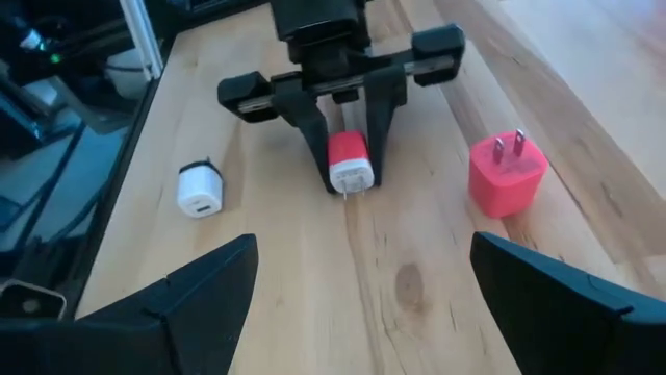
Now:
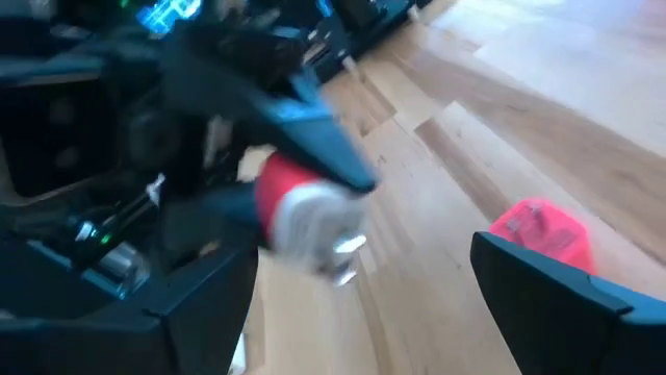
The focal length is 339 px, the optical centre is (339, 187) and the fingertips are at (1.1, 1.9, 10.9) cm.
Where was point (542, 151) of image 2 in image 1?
[528, 105]
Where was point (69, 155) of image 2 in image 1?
out of view
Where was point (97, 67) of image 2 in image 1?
out of view
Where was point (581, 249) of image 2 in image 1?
[534, 178]
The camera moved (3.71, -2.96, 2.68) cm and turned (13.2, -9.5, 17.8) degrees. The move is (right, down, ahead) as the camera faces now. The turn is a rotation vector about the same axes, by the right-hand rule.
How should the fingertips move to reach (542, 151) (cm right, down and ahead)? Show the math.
Same point in image 1: (528, 105)
Lens distortion: small
With the camera's turn undone = (528, 105) rotated by (-13.2, 9.5, -17.8) degrees = (571, 114)
Disparity in y = 114 - 151 = -37 px
Pixels from centre = 114 - 187 = -73 px
Depth = (focal length * move down - pixels from centre * move ahead) / disparity = (339 * (-2.96) - (-73) * 2.68) / (-37) = (-1003.44 - (-195.64)) / (-37) = -807.8 / (-37) = 21.8 cm
Right of the camera = (x - centre x) * depth / focal length = (542 - 339) * 21.8 / 339 = 13.1 cm
Down from the camera = (y - centre y) * depth / focal length = (151 - 187) * 21.8 / 339 = -2.3 cm
Offset = (right, down, depth) - fingertips = (13.1, -2.3, 21.8) - (1.1, 1.9, 10.9) = (12.0, -4.2, 10.9) cm
Would closing now pinch that exact spot? no
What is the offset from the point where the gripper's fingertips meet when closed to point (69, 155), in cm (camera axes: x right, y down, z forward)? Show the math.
Same point in image 1: out of view, so can't triangulate
Estimated depth ~ 12.4 cm
Right of the camera ~ -10.1 cm
Down from the camera ~ -1.2 cm
Offset = (right, down, depth) - fingertips = (-10.1, -1.2, 12.4) - (1.1, 1.9, 10.9) = (-11.2, -3.1, 1.5) cm
Would closing now pinch that exact spot? no
